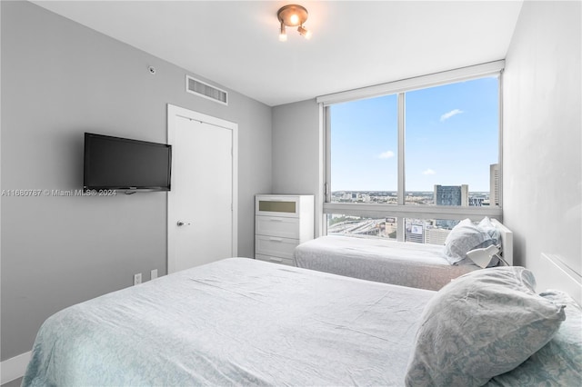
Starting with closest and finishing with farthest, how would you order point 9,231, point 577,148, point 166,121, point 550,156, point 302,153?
point 577,148 < point 550,156 < point 9,231 < point 166,121 < point 302,153

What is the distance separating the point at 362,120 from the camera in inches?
160

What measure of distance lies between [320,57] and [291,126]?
5.23 feet

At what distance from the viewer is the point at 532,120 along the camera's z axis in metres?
1.83

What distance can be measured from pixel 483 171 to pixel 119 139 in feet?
12.6

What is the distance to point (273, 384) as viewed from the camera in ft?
2.93

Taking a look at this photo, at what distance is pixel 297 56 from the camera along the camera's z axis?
2949 millimetres

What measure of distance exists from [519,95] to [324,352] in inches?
96.5

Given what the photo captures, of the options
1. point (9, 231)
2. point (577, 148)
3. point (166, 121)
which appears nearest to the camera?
point (577, 148)

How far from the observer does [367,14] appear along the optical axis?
2.23 metres

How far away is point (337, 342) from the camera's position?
3.78 feet

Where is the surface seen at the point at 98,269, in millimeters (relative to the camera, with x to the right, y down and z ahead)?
(-1689, 667, 2471)

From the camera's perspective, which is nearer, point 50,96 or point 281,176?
point 50,96

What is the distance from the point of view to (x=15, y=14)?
6.57ft

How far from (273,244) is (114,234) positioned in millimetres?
2078

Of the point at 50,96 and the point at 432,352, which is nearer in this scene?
the point at 432,352

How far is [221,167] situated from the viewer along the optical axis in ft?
12.2

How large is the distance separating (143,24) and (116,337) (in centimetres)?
242

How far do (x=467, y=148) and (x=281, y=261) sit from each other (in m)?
2.79

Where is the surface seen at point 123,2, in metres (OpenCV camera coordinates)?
(-1.25, -1.42, 2.09)

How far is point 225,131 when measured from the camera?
3779mm

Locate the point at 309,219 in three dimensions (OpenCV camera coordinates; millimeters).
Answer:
(273, 379, 4117)

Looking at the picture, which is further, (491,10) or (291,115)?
(291,115)
